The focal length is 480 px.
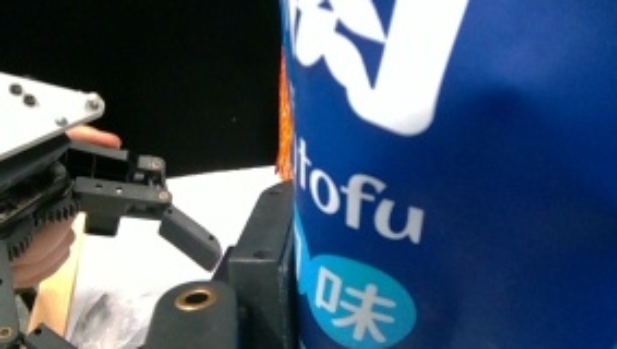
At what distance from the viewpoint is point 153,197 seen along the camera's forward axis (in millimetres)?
273

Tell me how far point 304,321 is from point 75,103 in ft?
0.61

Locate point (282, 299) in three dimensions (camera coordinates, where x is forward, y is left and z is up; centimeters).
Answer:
(8.1, 0.4, -2.1)

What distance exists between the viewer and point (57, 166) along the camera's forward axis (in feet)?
0.83

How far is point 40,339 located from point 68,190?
0.251 feet

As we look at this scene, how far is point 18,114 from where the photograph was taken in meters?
0.21

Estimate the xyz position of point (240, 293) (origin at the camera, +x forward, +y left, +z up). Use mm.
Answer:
(82, 11, -20)

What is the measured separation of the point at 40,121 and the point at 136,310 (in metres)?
0.13

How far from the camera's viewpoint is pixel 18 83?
22.0 centimetres

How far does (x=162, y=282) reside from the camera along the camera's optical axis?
35.0 cm

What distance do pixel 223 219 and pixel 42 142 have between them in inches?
7.57

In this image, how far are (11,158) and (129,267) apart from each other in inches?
6.44

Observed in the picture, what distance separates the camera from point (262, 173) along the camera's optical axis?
46.4 cm

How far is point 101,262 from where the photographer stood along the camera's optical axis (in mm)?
376

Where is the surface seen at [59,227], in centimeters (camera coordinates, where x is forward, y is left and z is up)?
(26.8, 13.2, -2.9)

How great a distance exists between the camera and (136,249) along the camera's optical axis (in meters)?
0.38

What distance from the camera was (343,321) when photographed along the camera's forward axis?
7.2 cm

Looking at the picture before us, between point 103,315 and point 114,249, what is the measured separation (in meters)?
0.10
